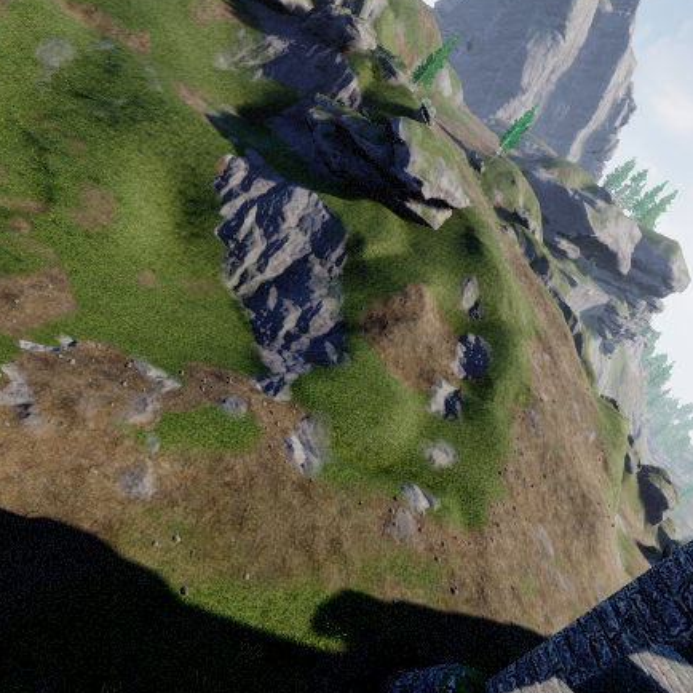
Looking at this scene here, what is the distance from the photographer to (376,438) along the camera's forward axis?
98.5 feet

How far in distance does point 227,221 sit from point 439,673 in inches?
1336

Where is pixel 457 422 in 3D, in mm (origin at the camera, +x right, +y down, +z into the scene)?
(7734, 5104, 34936)

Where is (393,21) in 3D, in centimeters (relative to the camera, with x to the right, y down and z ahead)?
(701, -4773, 7124)

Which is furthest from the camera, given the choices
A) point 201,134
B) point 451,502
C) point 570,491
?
point 201,134

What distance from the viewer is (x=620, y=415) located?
4959 cm

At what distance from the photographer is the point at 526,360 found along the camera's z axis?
142ft

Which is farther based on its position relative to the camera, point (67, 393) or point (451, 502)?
point (451, 502)

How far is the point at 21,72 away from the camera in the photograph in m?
37.9

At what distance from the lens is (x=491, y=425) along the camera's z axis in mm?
35604

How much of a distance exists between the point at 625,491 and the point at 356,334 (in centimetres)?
4317

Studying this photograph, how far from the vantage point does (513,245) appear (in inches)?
2321

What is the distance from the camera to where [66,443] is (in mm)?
18933

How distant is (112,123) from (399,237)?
24.4 metres

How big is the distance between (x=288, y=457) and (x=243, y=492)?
3.29 m

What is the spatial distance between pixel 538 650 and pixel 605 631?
2441 mm

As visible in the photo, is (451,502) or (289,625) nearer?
(289,625)

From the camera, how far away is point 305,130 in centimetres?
5174

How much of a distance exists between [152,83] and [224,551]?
39582mm

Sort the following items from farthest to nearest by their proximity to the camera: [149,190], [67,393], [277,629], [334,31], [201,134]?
[334,31], [201,134], [149,190], [67,393], [277,629]

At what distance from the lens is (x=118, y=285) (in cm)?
3163

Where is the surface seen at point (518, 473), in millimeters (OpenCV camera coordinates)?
(11591, 8396, 33937)

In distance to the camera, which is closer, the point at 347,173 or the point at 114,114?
the point at 114,114
